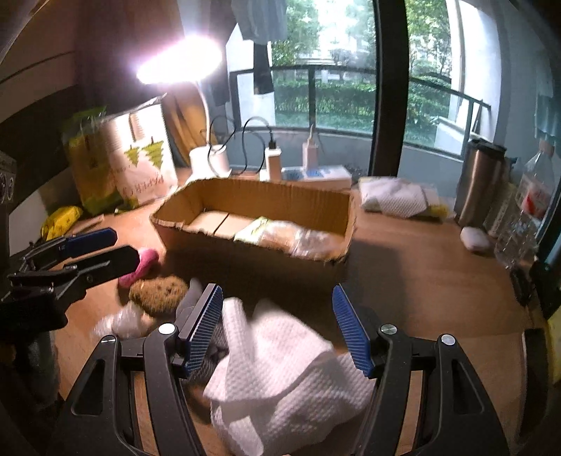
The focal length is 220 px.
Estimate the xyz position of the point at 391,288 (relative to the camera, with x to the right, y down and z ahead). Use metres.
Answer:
(0.140, 0.073, 0.230)

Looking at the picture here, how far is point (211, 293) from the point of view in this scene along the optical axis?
0.332ft

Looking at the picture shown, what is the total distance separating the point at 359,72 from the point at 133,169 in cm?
57.1

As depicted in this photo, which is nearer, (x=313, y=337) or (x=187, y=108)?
(x=313, y=337)

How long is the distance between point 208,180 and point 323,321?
0.927 ft

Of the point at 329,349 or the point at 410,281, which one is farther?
the point at 410,281

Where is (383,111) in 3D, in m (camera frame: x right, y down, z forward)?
(0.244, -0.268, 0.396)

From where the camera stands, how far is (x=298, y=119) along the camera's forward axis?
542 millimetres

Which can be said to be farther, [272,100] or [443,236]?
[272,100]

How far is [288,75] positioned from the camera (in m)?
0.47

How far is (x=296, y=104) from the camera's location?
1.693 feet

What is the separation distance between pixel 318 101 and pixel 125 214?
1.812 feet

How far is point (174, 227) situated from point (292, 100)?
1.544ft

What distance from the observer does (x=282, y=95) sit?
51.0cm

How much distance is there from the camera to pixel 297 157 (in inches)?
23.05

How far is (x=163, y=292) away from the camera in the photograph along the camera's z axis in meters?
0.20

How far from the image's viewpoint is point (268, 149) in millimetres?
403
